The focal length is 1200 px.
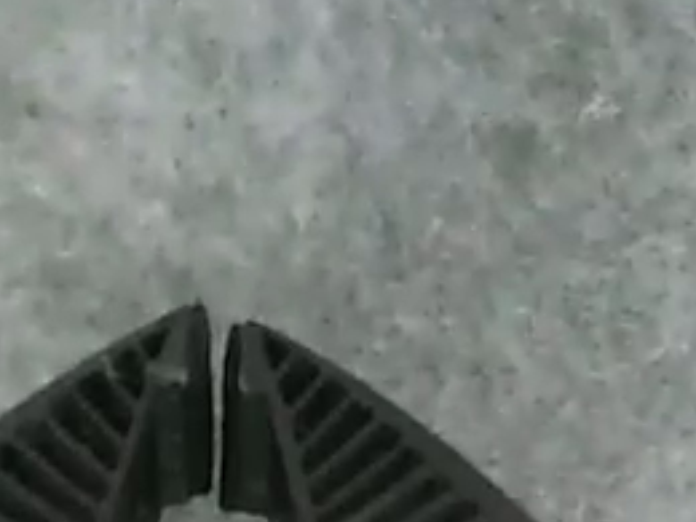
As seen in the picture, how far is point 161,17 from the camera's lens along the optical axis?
13.2 cm

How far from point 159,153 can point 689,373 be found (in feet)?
0.226

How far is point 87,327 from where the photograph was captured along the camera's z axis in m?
0.131

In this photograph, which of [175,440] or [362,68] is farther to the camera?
[362,68]

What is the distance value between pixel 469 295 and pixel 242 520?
3.6 centimetres

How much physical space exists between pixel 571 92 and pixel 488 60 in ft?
0.036

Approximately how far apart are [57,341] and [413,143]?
0.150 ft

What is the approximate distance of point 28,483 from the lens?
10.2 centimetres

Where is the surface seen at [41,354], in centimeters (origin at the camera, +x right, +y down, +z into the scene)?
(-3.3, 1.0, 13.0)

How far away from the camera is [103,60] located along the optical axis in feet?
0.427

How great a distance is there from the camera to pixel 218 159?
0.438ft

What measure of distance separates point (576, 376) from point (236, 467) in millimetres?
47

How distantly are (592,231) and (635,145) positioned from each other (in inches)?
0.46

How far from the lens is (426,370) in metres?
0.140

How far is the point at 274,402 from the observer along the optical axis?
11.2 cm

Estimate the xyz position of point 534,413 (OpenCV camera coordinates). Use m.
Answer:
(0.022, 0.018, 0.144)

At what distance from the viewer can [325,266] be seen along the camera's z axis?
5.39 inches

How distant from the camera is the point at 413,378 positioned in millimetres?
140

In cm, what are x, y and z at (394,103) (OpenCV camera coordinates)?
(0.5, -1.8, 13.8)

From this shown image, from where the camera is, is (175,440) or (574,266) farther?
(574,266)
